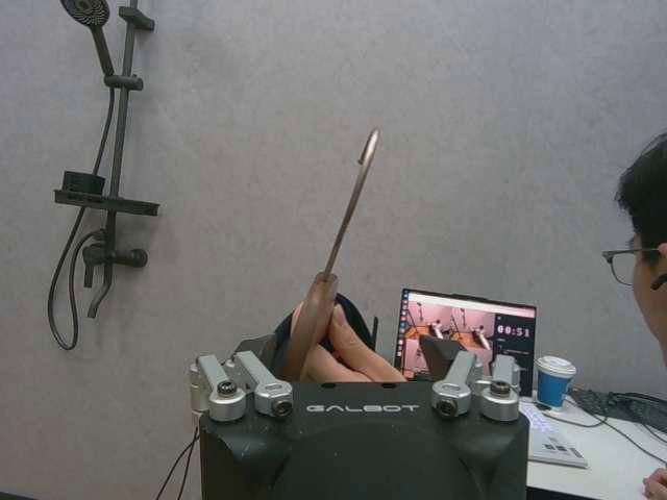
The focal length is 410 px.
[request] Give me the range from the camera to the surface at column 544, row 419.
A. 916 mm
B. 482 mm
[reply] A
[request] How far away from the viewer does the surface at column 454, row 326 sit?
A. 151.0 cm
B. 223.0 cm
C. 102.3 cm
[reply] C
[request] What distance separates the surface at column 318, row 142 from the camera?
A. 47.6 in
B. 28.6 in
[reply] A
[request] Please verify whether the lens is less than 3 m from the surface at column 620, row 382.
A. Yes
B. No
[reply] A
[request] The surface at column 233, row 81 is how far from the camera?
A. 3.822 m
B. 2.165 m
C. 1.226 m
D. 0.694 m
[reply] C
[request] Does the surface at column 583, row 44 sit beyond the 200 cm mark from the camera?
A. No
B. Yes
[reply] A
